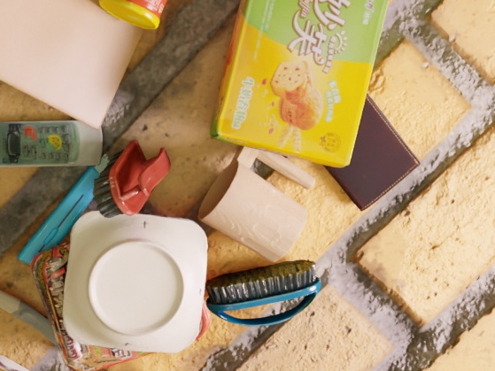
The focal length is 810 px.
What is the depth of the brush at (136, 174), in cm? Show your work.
Edges: (162, 148), (113, 217)
Actual size parallel to the image plane ≈ 9.6 cm
Apparent size = √((162 - 113)² + (217 - 148)²) = 85 px
Distance from the camera = focal length × actual size / apparent size = 810 × 9.6 / 85 = 91.5 cm
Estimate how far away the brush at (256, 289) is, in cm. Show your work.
Edges: (208, 307), (321, 284)
Actual size parallel to the image plane ≈ 14.4 cm
Apparent size = √((321 - 208)² + (307 - 284)²) = 115 px
Distance from the camera = focal length × actual size / apparent size = 810 × 14.4 / 115 = 101.4 cm
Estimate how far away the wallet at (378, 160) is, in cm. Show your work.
Edges: (366, 97), (419, 164)
Actual size parallel to the image plane ≈ 10.4 cm
Apparent size = √((419 - 366)² + (164 - 97)²) = 85 px
Distance from the camera = focal length × actual size / apparent size = 810 × 10.4 / 85 = 99.1 cm
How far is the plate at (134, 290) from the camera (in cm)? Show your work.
Edges: (64, 281), (206, 281)
Actual size parallel to the image plane ≈ 16.3 cm
Apparent size = 206 - 64 = 142 px
Distance from the camera = focal length × actual size / apparent size = 810 × 16.3 / 142 = 93.0 cm
